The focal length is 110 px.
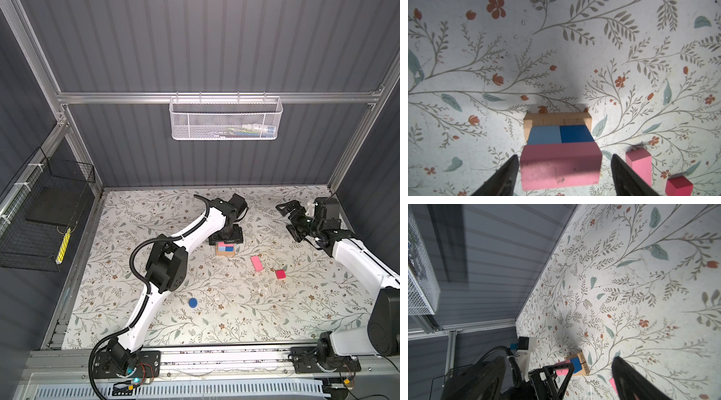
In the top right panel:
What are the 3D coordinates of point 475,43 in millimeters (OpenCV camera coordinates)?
(-85, -48, 104)

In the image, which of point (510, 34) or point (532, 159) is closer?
point (532, 159)

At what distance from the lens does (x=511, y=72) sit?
0.115m

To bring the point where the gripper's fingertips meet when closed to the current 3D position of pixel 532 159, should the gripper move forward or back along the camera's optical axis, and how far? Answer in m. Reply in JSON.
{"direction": "back", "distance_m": 0.017}

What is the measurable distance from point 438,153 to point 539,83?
14.5 centimetres

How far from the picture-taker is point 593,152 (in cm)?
8.4

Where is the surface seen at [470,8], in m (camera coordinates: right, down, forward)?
(-0.083, -0.073, 0.097)

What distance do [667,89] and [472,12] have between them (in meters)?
0.227

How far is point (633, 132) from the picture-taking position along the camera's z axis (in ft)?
0.504

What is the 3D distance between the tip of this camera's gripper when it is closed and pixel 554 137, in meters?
0.020

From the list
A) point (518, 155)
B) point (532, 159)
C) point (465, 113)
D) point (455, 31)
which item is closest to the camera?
point (532, 159)

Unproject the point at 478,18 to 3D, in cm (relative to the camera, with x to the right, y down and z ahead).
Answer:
(-7.7, -6.7, 9.9)

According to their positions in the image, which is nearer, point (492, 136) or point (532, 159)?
point (532, 159)

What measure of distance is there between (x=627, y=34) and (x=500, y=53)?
5.23 inches

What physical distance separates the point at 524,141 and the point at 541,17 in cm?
13.1

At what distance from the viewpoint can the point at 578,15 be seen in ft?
0.352

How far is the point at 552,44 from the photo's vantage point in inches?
4.40

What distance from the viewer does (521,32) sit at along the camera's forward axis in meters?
0.106

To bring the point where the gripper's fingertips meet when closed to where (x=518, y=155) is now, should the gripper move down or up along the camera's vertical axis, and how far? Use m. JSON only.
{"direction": "down", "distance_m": 0.019}

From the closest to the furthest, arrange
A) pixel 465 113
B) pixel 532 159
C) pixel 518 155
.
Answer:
pixel 532 159 → pixel 465 113 → pixel 518 155

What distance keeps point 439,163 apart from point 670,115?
1.003 ft

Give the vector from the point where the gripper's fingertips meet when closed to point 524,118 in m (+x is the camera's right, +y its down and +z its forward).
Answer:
(-0.042, -0.030, 0.024)

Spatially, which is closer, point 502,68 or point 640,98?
point 502,68

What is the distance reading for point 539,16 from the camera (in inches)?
4.08

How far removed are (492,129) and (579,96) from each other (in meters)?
0.109

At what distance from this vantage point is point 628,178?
7.0 centimetres

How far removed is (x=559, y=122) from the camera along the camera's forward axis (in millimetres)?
120
